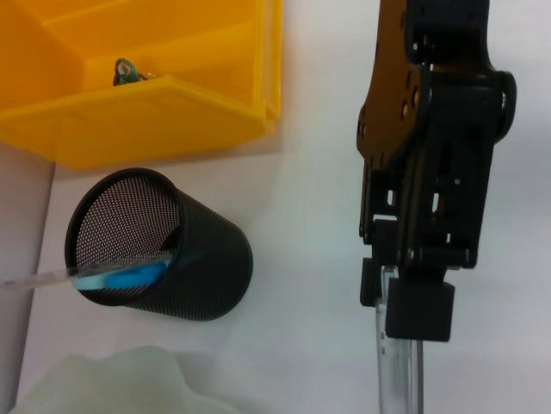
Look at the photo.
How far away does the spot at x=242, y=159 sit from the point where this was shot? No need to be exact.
Approx. 418 millimeters.
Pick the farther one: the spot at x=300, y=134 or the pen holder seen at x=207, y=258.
The spot at x=300, y=134.
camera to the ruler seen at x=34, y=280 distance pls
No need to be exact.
Approx. 279 millimeters.
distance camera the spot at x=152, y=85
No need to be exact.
Approx. 311 millimeters.
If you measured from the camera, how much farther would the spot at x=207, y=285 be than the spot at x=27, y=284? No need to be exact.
Approx. 54 millimeters.
